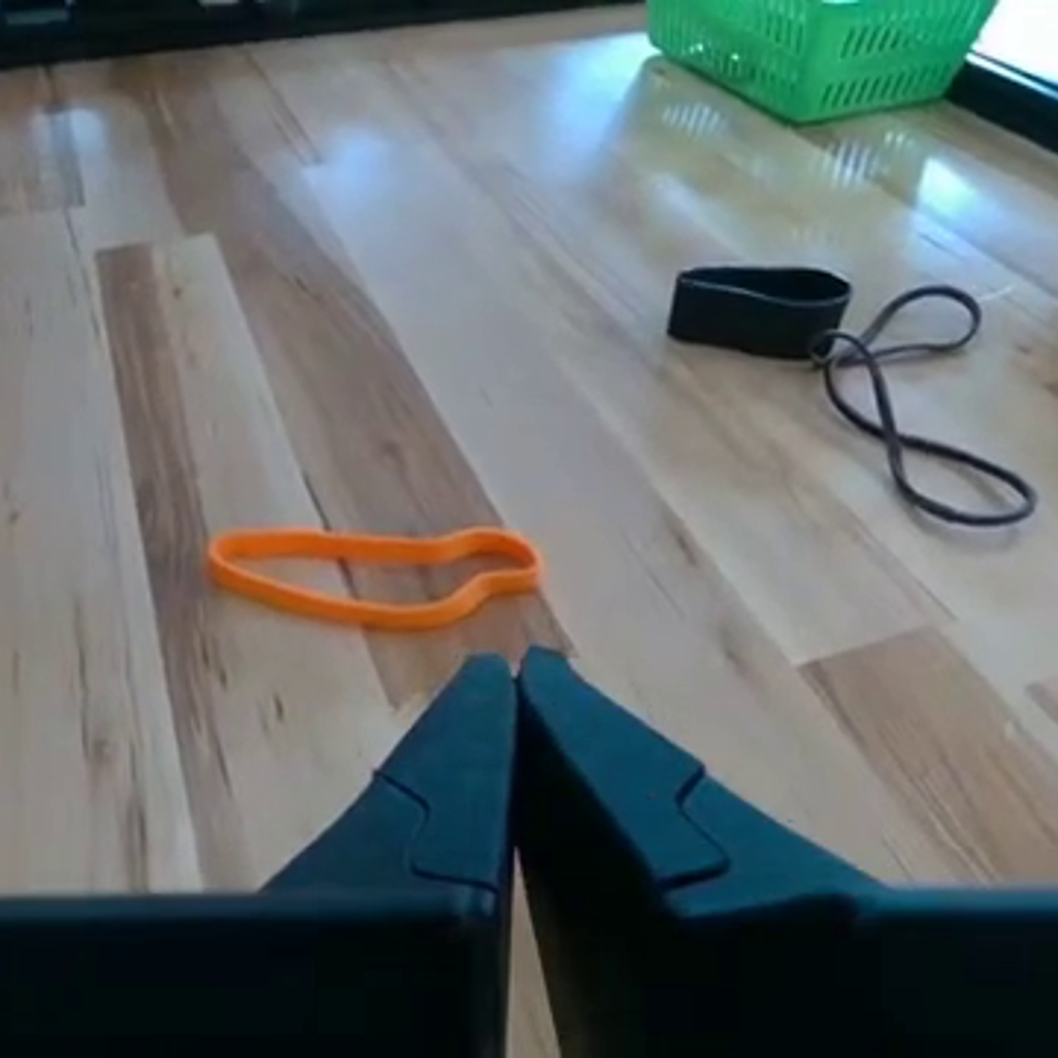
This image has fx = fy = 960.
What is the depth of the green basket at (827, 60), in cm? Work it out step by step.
True size ≈ 13.3 cm
Edge pixels: (674, 61), (962, 61)
Size in the image = 962 - 674 = 288 px
Depth = focal length · true size / size in the image = 960 · 13.3 / 288 = 44.3 cm
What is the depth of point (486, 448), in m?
0.27
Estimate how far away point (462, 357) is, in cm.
30.0
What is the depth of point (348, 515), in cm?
24.6
